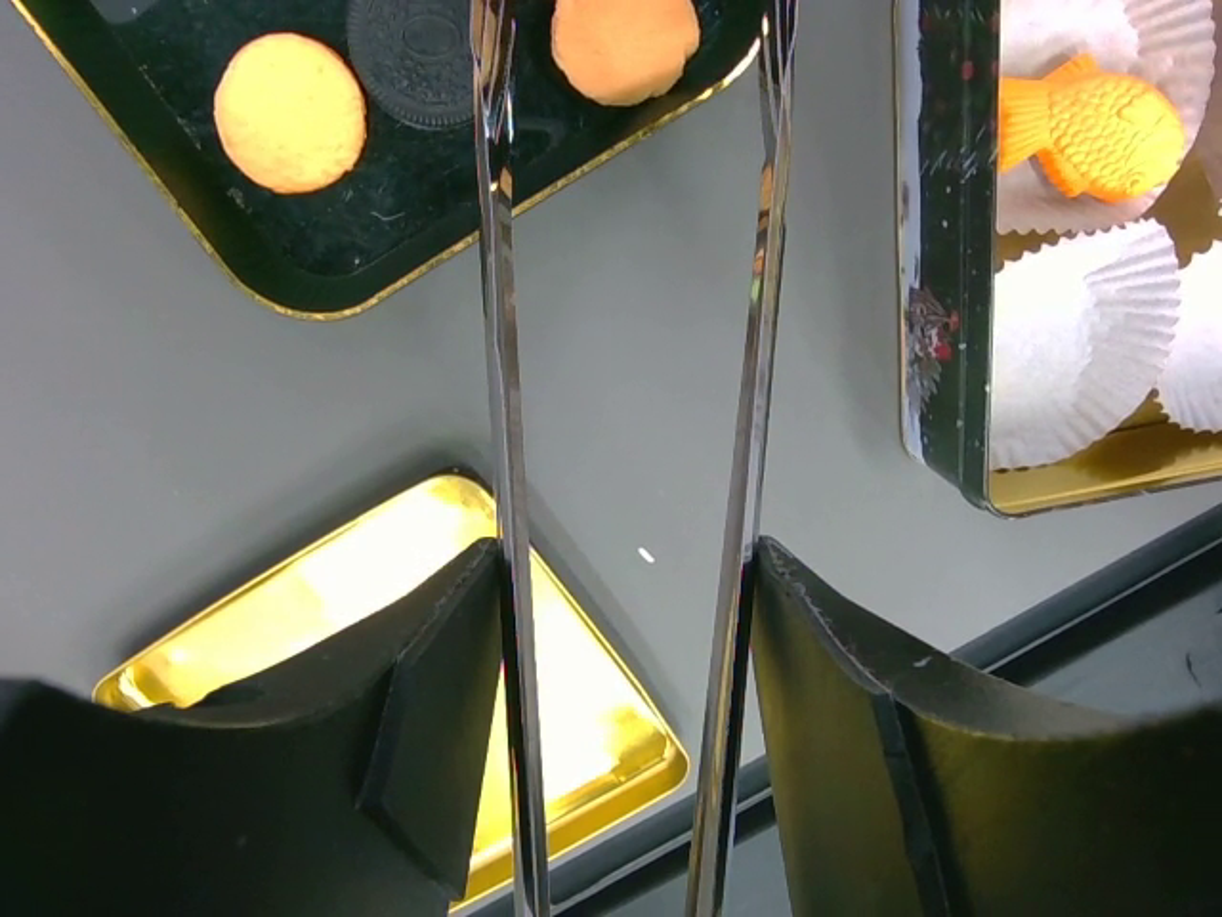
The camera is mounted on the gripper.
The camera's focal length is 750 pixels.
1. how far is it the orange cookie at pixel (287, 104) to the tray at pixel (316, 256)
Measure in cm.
4.5 centimeters
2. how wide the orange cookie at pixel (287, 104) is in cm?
4.4 centimeters
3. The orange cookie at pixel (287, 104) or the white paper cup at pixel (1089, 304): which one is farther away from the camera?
the white paper cup
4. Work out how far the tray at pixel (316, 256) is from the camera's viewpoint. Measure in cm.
23.7 centimeters
